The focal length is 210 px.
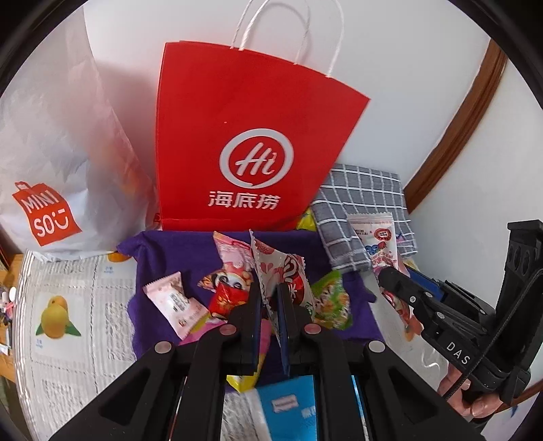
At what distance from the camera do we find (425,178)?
20.03 inches

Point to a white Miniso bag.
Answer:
(51, 170)

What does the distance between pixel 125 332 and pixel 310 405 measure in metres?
0.234

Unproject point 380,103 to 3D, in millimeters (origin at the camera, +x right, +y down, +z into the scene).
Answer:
(228, -268, 314)

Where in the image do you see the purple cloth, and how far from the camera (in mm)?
[160, 244], 264 mm

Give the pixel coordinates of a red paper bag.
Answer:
(244, 136)

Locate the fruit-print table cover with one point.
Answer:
(68, 305)

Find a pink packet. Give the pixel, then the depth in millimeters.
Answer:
[173, 302], 223 millimeters

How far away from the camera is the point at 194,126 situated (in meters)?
0.172

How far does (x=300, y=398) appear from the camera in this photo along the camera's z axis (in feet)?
0.544

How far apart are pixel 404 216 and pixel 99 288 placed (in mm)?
687

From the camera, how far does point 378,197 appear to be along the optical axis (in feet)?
1.510

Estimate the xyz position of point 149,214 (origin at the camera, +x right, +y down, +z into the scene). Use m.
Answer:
(-0.179, -0.032, 0.280)

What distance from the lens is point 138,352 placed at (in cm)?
16.5

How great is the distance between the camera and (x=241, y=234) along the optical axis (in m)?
0.312

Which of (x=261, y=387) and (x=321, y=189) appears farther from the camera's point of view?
(x=321, y=189)

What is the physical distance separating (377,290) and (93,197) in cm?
48.5

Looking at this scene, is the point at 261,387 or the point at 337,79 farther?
the point at 337,79

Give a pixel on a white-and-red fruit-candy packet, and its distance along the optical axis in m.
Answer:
(282, 268), 0.146 m

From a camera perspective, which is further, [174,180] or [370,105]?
[370,105]

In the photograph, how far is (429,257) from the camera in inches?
21.59

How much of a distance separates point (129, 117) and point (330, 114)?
278 millimetres

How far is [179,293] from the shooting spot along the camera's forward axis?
0.230m
